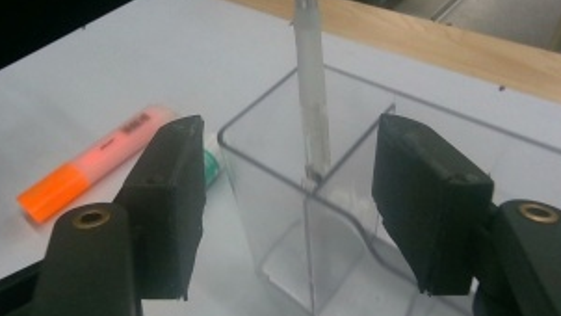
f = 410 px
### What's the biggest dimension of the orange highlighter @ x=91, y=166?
11.8 cm

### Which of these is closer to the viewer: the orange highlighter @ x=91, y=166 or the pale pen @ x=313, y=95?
The pale pen

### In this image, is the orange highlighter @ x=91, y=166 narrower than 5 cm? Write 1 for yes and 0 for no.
1

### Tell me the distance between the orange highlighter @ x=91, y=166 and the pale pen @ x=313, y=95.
17.5 cm

